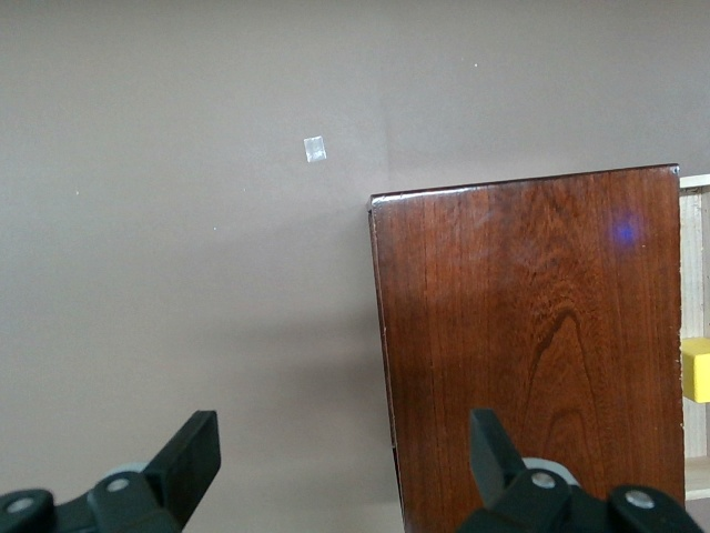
the spot at pixel <131, 370> distance to camera (cm): 58.2
estimated depth of the spot at pixel <77, 198> (cm): 55.3
foreground pick, the spot at pixel <29, 103> vs the spot at pixel <679, 278>: spot at pixel <679, 278>
3D distance between the spot at pixel <131, 370> and the spot at pixel <29, 103> (cm): 36.5
the spot at pixel <51, 97> depth estimate (cm): 53.7
the spot at pixel <77, 129> observed depth (cm): 54.2
true distance the spot at pixel <77, 129> to the spot at pixel <51, 97> (cm): 4.9
the spot at pixel <314, 232> distance to camera (cm): 56.1
